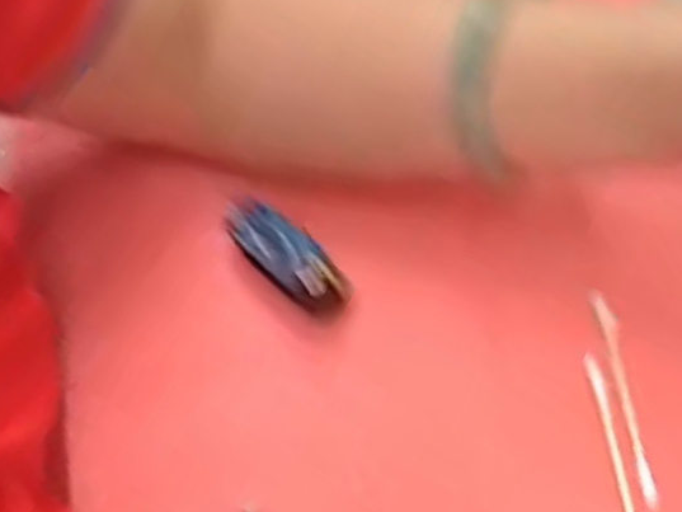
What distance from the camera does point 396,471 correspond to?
34.0 centimetres

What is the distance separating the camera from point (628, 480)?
0.325m

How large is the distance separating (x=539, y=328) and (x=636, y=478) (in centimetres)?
6.0

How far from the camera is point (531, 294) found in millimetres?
358

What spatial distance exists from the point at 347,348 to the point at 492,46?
0.116 meters

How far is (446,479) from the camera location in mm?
338

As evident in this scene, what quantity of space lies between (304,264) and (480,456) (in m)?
0.090

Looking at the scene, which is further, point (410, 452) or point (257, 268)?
point (257, 268)

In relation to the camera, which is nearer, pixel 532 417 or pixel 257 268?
pixel 532 417

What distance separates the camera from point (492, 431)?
0.343 m

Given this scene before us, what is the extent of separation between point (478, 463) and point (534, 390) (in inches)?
1.25

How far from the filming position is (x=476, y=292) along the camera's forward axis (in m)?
0.362

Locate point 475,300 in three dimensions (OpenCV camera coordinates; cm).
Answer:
(4.8, 1.6, 36.1)

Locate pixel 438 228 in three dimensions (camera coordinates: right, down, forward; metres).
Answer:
(0.035, -0.010, 0.367)

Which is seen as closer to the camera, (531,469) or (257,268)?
(531,469)

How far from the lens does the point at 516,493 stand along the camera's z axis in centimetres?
33.2

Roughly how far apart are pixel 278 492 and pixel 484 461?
0.069 metres

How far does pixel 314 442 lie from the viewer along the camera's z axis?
1.131ft

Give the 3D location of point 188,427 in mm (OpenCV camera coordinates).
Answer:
(-53, 60, 352)

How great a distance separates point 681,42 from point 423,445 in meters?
0.153

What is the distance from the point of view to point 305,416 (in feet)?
1.147
